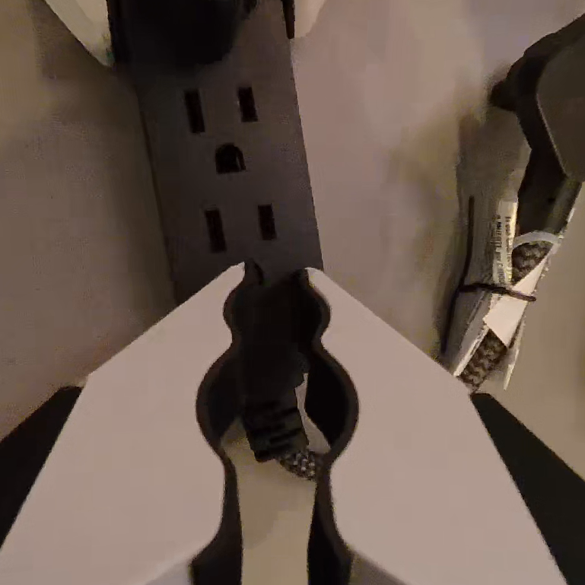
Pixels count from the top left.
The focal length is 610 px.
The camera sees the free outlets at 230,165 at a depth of 6 in.
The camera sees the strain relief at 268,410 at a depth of 6 in.
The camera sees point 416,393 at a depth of 4 in.
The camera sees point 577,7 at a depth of 8 in.
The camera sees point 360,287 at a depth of 7 in.
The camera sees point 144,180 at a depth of 7 in.
